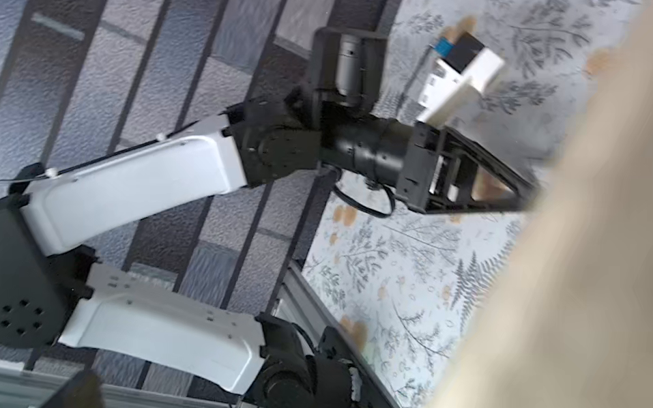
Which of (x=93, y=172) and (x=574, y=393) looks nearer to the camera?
(x=574, y=393)

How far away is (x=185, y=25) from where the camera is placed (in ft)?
2.263

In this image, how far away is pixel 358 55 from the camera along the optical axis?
394mm

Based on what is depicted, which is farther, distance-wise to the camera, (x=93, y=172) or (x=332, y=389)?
(x=332, y=389)

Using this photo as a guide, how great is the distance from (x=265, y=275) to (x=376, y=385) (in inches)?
13.87

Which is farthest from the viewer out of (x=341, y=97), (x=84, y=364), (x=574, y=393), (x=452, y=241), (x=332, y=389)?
(x=84, y=364)

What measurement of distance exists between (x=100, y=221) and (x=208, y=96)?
0.389m

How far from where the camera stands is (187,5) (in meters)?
0.683

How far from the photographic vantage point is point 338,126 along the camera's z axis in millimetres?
420

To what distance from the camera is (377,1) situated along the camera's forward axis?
0.808 meters

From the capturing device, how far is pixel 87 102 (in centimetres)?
66.4

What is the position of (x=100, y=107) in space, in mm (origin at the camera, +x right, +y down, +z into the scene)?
(-345, -139, 672)

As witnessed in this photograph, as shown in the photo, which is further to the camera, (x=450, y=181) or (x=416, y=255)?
(x=416, y=255)

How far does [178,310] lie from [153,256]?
1.104 feet

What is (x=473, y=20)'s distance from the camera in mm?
561

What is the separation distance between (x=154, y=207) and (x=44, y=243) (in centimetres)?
9.2

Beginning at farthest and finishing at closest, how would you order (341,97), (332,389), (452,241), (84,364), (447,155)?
(84,364)
(332,389)
(452,241)
(341,97)
(447,155)

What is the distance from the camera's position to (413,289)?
0.538 m

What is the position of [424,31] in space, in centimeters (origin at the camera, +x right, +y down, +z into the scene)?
(14.4, -23.8, 65.0)

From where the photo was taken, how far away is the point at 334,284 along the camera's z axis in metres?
0.698

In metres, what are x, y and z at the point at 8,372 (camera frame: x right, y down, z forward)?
(-0.485, 0.233, 0.719)

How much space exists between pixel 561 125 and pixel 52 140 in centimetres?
66.4

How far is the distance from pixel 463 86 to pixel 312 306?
18.19 inches
